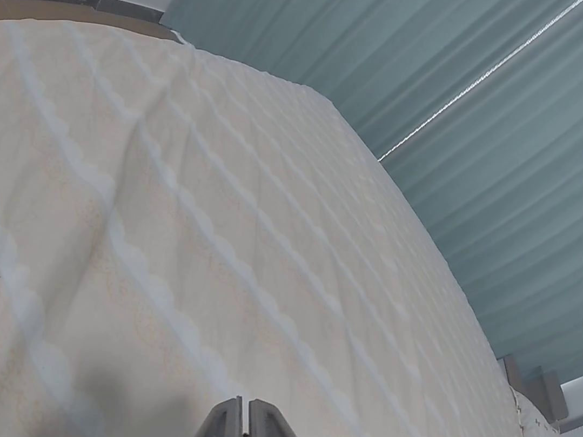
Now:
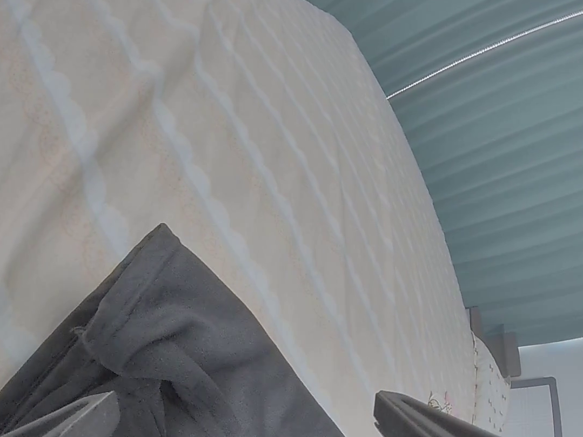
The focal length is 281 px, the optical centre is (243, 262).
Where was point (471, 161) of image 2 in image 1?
[479, 207]
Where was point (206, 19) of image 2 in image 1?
[136, 146]
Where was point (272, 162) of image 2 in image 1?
[242, 361]
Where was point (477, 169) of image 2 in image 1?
[487, 214]
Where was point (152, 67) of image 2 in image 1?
[29, 280]
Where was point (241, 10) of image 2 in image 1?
[194, 113]
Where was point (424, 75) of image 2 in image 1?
[414, 127]
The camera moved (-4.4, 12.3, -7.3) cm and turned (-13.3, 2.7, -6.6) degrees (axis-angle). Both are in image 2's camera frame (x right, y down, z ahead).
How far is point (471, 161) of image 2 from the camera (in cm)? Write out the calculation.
Match in image 1: (479, 207)
Lens distortion: too large to triangulate
Depth by eye: about 109.7 cm
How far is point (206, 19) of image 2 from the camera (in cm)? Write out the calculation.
Match in image 1: (136, 146)
Lens distortion: too large to triangulate
Depth by eye: about 25.9 cm
